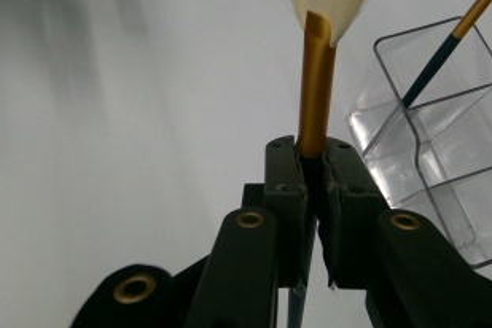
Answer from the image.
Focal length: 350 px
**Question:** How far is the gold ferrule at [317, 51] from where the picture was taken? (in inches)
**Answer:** Approximately 3.4 in.

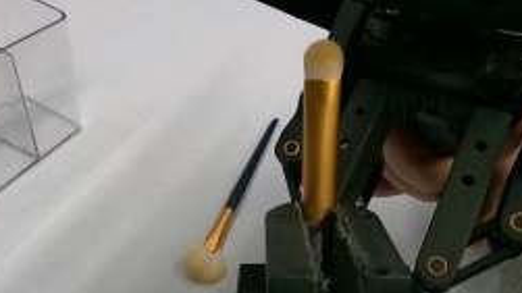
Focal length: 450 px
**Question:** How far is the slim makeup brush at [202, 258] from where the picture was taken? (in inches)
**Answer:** Approximately 10.6 in.

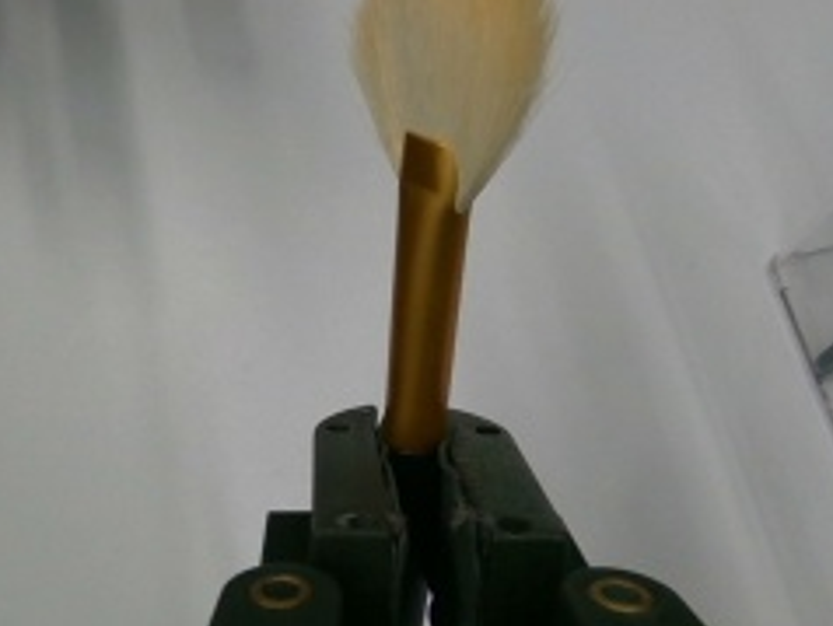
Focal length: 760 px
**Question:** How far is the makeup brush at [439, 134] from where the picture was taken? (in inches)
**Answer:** Approximately 3.2 in.

